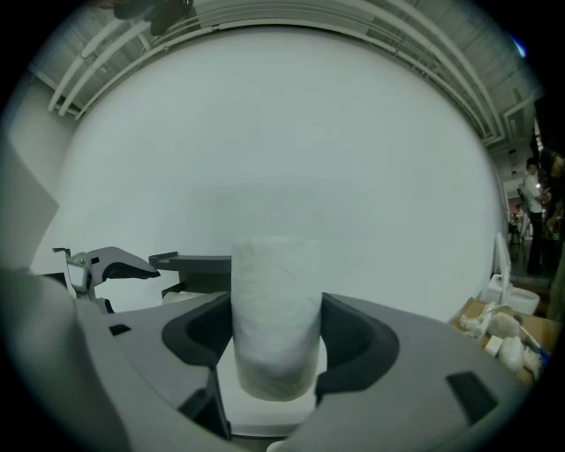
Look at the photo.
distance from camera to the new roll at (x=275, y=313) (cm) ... 8.1
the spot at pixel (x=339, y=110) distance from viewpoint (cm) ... 30.9
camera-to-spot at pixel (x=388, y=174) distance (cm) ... 30.5
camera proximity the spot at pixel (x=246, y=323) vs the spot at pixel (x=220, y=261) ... spot at pixel (x=246, y=323)
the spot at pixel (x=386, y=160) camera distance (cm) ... 30.8
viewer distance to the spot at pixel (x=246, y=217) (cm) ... 27.4
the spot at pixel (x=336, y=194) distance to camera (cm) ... 28.8
